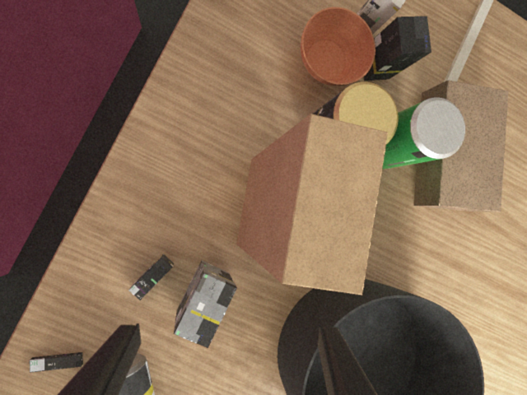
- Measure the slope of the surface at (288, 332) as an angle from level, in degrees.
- 87°
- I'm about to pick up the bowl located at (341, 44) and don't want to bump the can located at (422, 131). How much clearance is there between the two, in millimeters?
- 59 millimeters
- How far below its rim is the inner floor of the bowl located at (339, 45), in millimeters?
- 44 millimeters
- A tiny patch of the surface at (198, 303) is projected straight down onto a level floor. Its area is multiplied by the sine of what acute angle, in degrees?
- 90°
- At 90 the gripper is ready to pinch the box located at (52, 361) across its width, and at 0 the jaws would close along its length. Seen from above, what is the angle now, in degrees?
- 3°
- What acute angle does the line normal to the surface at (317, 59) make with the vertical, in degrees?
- 0°
